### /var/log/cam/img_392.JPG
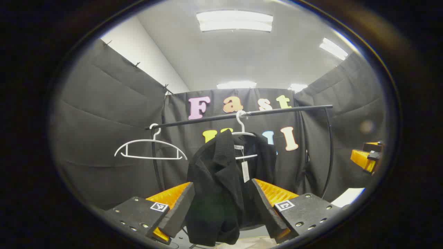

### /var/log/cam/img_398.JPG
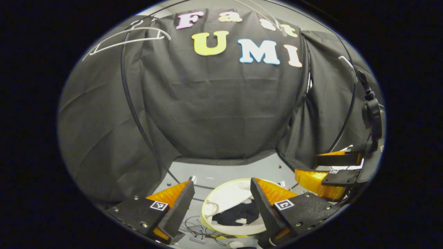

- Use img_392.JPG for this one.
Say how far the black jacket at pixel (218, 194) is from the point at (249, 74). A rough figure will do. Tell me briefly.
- roughly 319cm
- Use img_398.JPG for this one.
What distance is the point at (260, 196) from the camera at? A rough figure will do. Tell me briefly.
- Maybe 8cm.
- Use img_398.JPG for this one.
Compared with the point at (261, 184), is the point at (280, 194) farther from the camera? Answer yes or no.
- No
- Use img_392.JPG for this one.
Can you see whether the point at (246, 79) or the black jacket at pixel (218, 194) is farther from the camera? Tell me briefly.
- It's the point at (246, 79).
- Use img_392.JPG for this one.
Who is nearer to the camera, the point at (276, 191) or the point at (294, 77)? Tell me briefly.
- I'd say the point at (276, 191).
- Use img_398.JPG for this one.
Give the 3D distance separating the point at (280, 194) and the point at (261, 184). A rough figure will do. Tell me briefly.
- Straight line: 3cm.
